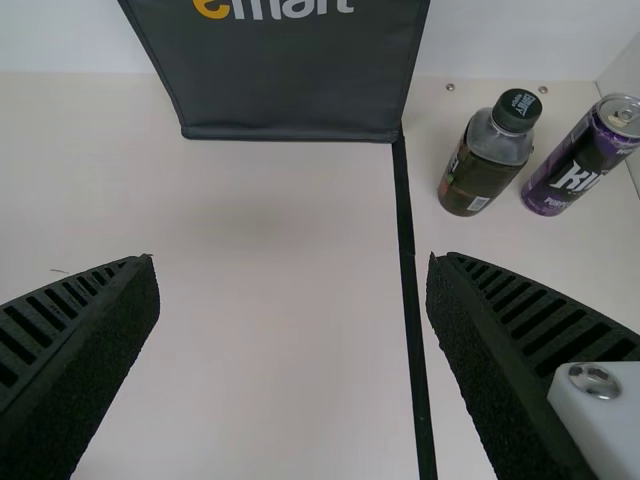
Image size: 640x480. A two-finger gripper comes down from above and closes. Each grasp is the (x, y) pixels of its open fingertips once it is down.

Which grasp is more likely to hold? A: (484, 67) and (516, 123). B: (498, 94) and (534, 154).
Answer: B

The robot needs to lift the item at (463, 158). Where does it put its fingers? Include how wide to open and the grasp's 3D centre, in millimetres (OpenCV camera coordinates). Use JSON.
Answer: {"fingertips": [[479, 100], [543, 127]], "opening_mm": 66, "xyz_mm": [189, -125, 387]}

